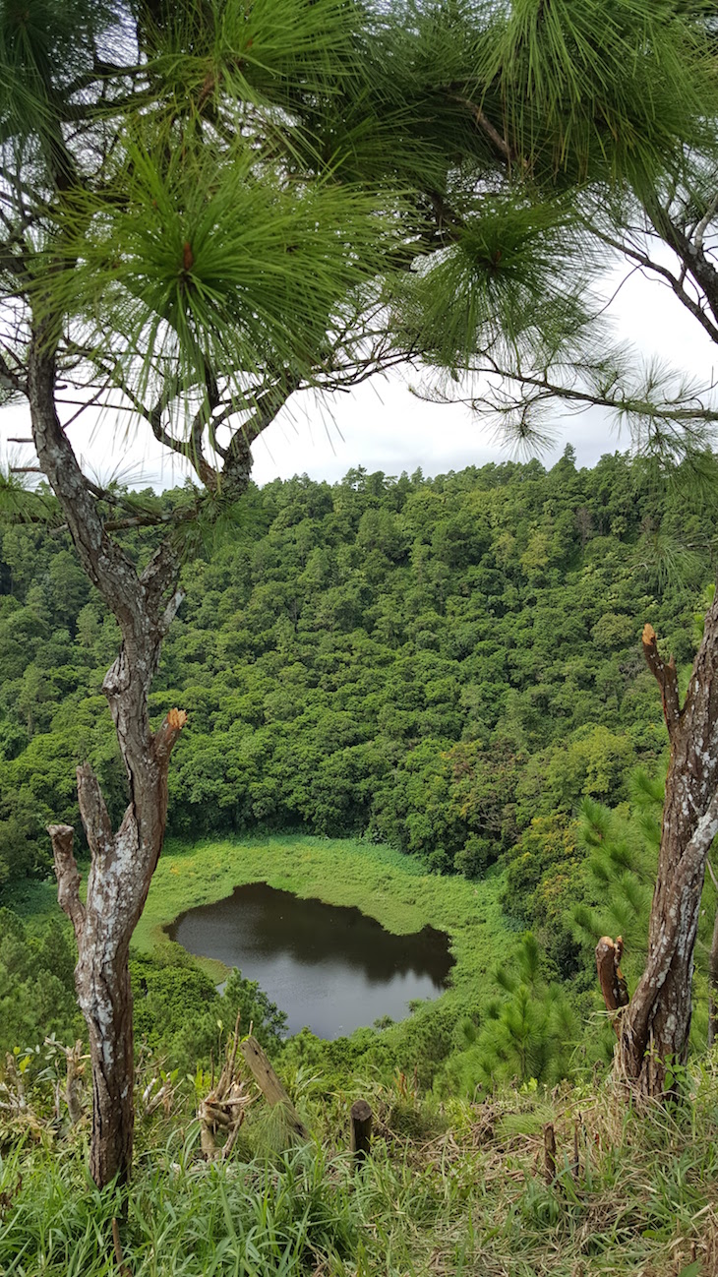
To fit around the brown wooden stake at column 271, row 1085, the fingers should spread 0.1 metres.
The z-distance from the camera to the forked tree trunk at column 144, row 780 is 3.9 metres.
